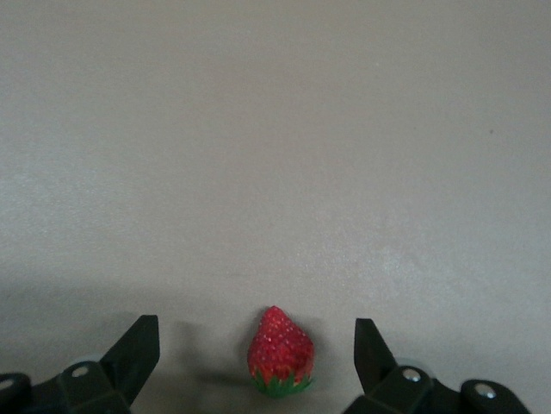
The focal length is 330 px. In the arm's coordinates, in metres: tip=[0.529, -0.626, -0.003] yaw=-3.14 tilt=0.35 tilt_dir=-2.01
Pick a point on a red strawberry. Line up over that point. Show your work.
Red strawberry: pixel (280, 360)
Going straight down, the gripper lands at: (257, 337)
Offset right in the image: about 0.009 m
Offset up in the image: about -0.009 m
Image right, in the arm's axes = (cos(yaw), sin(yaw)) = (cos(-3.14), sin(-3.14)) = (-1.000, -0.002)
Image up, in the arm's axes = (-sin(yaw), cos(yaw)) = (0.002, -1.000)
Move = offset right * image right + offset up * image up = 0.009 * (-1.000, -0.002) + (-0.009) * (0.002, -1.000) = (-0.009, 0.009) m
Goal = tip + move = (0.529, -0.626) + (-0.009, 0.009) = (0.520, -0.617) m
Length of the move = sqrt((-0.009)^2 + 0.009^2) = 0.013 m
Lined up before the move (within 0.02 m)? 0.013 < 0.02, so yes
